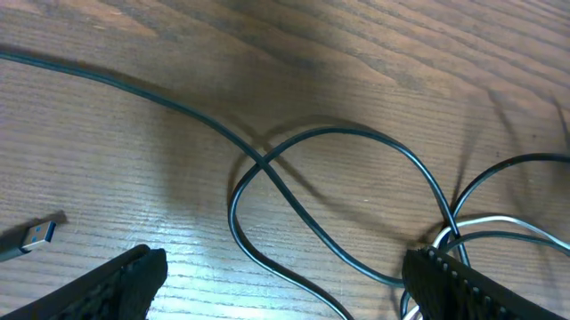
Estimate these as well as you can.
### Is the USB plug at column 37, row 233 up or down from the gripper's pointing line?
down

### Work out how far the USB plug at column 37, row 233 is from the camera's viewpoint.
15.7 cm

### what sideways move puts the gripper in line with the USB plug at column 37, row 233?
13.6 cm left

